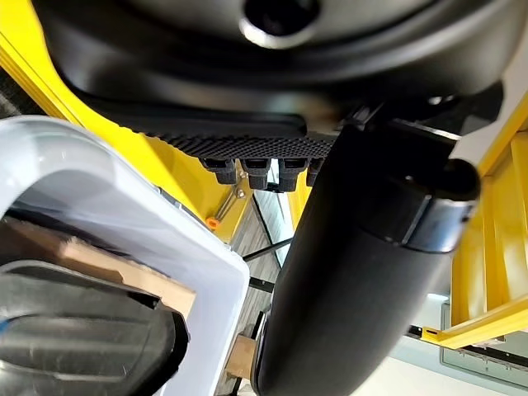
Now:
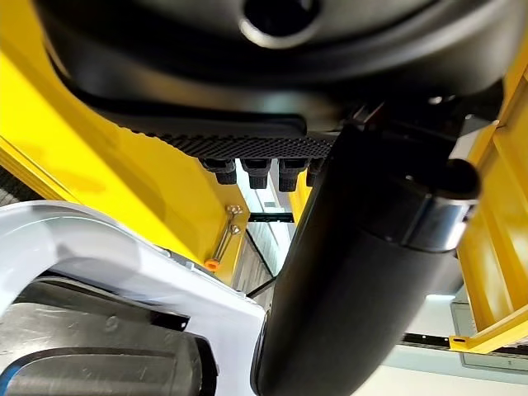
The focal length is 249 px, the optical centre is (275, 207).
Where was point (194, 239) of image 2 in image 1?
[198, 195]
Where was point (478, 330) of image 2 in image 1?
[452, 324]
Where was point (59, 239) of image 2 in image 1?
[57, 150]
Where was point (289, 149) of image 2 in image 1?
on the gripper
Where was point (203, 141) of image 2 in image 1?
on the gripper
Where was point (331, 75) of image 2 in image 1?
on the gripper
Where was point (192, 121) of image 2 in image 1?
on the gripper
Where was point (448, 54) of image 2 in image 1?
on the gripper
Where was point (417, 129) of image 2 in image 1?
on the gripper
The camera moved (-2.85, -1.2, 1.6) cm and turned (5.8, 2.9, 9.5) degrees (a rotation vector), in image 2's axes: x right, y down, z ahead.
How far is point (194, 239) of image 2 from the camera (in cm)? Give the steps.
Same point in image 1: (198, 195)
Lens distortion: small
Corrected for the turn = (198, 195) rotated by (-5.8, -2.9, -9.5) degrees = (185, 234)
Shift in x = 185 - 194 = -9 px, too small to triangulate
Estimated depth ≈ 66.8 cm
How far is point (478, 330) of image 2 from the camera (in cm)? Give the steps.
Same point in image 1: (452, 324)
Lens distortion: small
Corrected for the turn = (452, 324) rotated by (-5.8, -2.9, -9.5) degrees = (460, 320)
Shift in x = 460 - 478 = -18 px
Pixels from centre = 460 - 275 = 185 px
Depth = (focal length * move right - pixels from centre * move ahead) / shift = (249 * (-2.85) - 185 * 1.6) / (-18) = (-709.65 - 296) / (-18) = -1005.65 / (-18) = 55.9 cm
